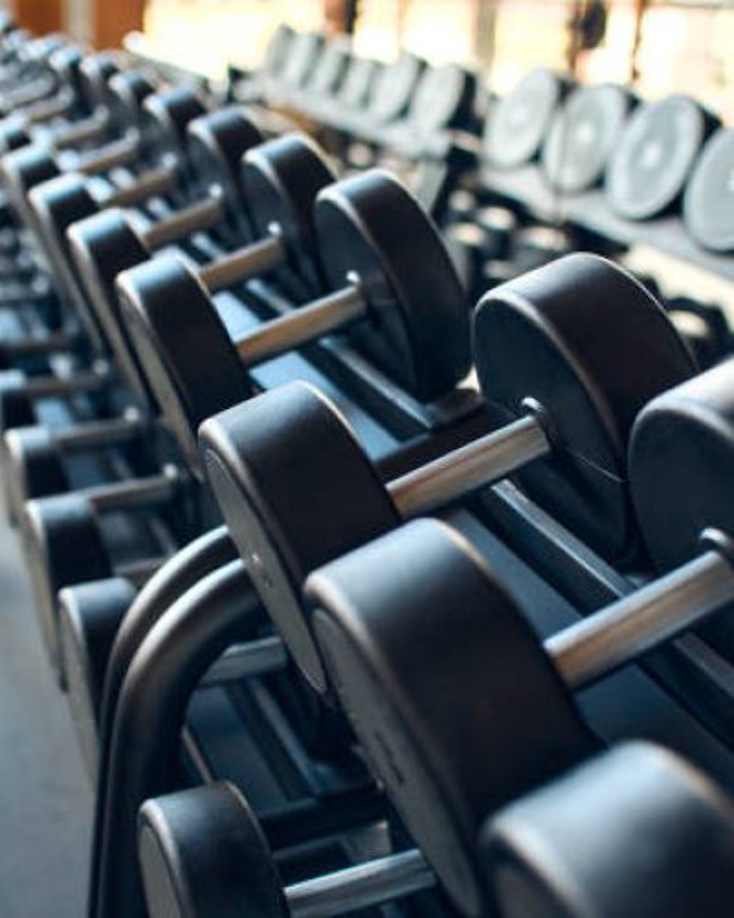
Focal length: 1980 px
<question>If I'm looking through this camera, how far away is the dumbbell at pixel x=531, y=436?
(A) 1.27 m
(B) 2.00 m
(C) 3.17 m</question>
<answer>(A) 1.27 m</answer>
<question>If I'm looking through this camera, how far away is the rubber-coated dumbbell head at pixel x=577, y=380?
(A) 1.21 m
(B) 0.82 m</question>
<answer>(A) 1.21 m</answer>
<question>If I'm looking through this camera, how far away is point x=720, y=638?
(A) 2.54 m
(B) 1.18 m</question>
<answer>(B) 1.18 m</answer>
<question>If I'm looking through this camera, how far away is point x=560, y=560?
(A) 1.32 m
(B) 2.85 m</question>
<answer>(A) 1.32 m</answer>
<question>If I'm looking through this camera, how far away is point x=556, y=570?
(A) 2.09 m
(B) 1.33 m</question>
<answer>(B) 1.33 m</answer>
